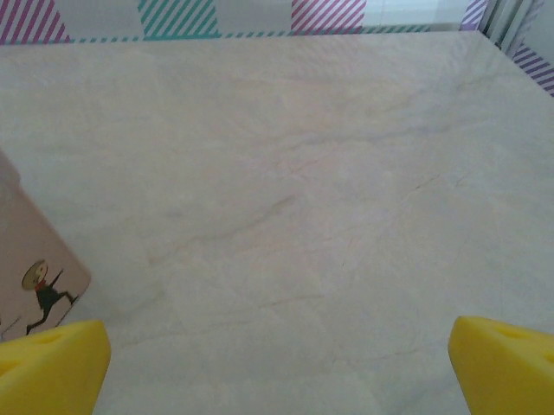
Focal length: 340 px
**Question:** Estimate how far the spot at (130, 225) lies from the spot at (533, 225) in the physical scene. Answer in centimetres.
**Answer:** About 24.3 centimetres apart.

**Question:** Which sits closer to the camera, the spot at (109, 254) or the spot at (159, 86), in this frame?
**Answer:** Closer: the spot at (109, 254)

**Question:** For this image, determine the depth of the spot at (486, 309). Answer in centimetres.
**Answer:** It's roughly 16.8 centimetres from the lens.

